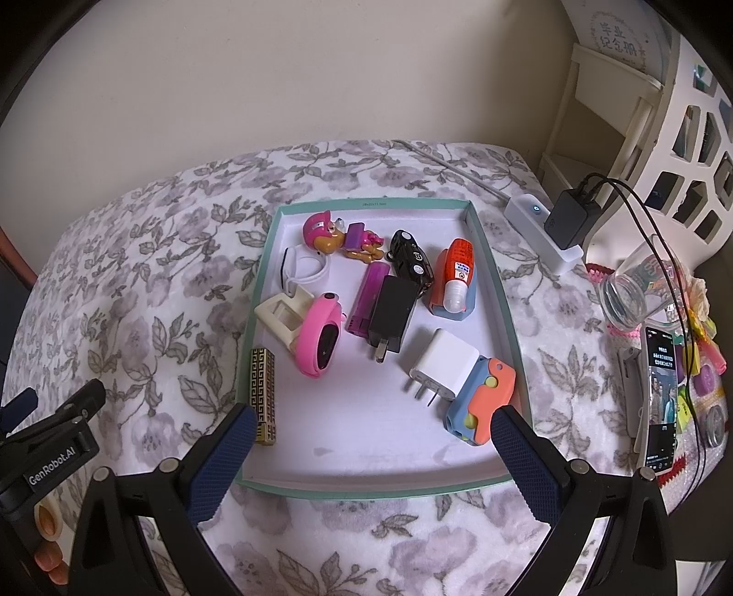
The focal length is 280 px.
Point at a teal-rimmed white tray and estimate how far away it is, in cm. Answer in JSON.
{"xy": [500, 294], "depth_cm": 24.6}
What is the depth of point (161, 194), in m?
0.41
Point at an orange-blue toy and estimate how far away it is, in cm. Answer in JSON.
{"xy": [481, 404], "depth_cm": 20.1}
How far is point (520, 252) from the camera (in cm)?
30.4
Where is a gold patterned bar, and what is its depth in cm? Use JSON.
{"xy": [265, 394], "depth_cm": 21.0}
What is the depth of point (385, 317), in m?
0.22
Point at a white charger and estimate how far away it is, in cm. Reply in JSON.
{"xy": [442, 362], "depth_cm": 21.1}
